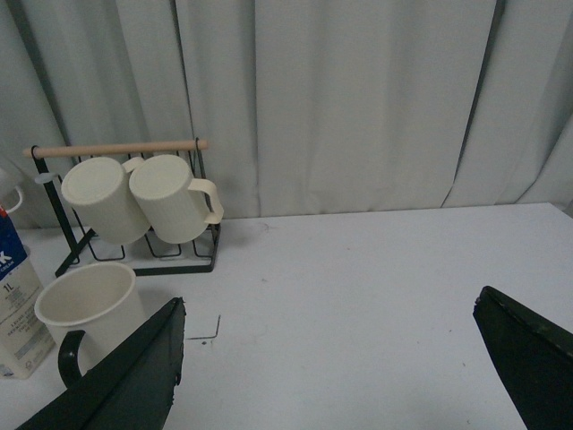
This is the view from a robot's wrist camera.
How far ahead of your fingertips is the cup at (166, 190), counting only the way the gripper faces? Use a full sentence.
The forward distance from the fingertips along the gripper's axis to the cup at (166, 190) is 0.305 m.

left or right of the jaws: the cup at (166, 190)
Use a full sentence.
From the hand's current position, the cup at (166, 190) is to the left.

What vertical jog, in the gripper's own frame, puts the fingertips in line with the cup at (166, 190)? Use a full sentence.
The up/down offset of the cup at (166, 190) from the tool axis, in the tool frame, is 0.111 m down.

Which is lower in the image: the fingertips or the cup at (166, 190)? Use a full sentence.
In the image, the fingertips appear lower than the cup at (166, 190).

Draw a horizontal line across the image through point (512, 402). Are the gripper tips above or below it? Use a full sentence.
In the image, the gripper tips are above point (512, 402).

